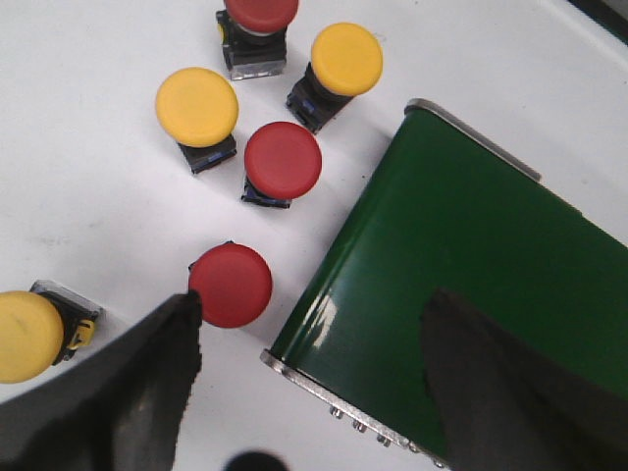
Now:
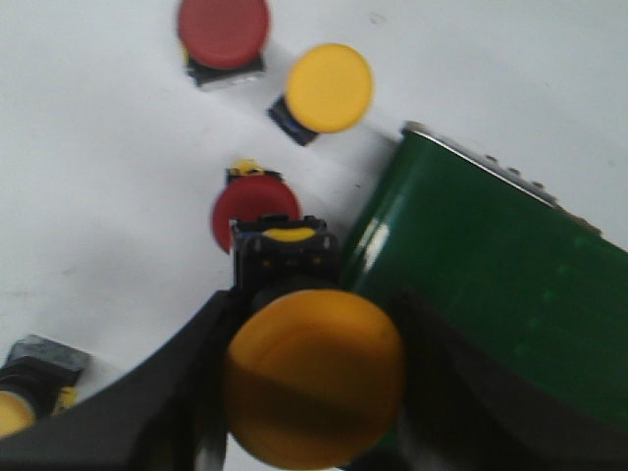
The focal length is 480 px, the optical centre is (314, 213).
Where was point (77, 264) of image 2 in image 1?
[103, 219]
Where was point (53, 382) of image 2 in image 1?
[74, 313]
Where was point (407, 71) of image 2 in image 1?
[407, 80]
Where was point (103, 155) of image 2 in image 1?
[140, 125]
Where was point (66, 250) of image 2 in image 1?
[95, 205]
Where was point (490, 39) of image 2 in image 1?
[477, 62]
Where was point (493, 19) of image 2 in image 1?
[479, 46]
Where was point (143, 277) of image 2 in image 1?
[162, 237]
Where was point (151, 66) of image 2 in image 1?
[190, 55]
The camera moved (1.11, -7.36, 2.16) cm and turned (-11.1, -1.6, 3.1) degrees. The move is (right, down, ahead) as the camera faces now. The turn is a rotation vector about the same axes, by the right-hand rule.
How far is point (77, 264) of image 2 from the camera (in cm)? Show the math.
Same point in image 1: (103, 219)
Lens distortion: small
With the camera's turn undone = (103, 219) rotated by (11.1, 1.6, -3.1) degrees = (114, 137)
Disparity in y = 137 − 264 = -127 px
Pixels from centre = 137 − 213 = -76 px
Depth = (focal length × move down − pixels from centre × move ahead) / disparity = (480 × (-7.36) − (-76) × 2.16) / (-127) = (-3532.8 − (-164.16)) / (-127) = -3368.64 / (-127) = 26.5 cm
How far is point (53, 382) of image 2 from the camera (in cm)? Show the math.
Same point in image 1: (74, 313)
Lens distortion: small
With the camera's turn undone = (74, 313) rotated by (11.1, 1.6, -3.1) degrees = (99, 230)
Disparity in y = 230 − 382 = -152 px
Pixels from centre = 230 − 213 = 17 px
Depth = (focal length × move down − pixels from centre × move ahead) / disparity = (480 × (-7.36) − 17 × 2.16) / (-152) = (-3532.8 − 36.72) / (-152) = -3569.52 / (-152) = 23.5 cm
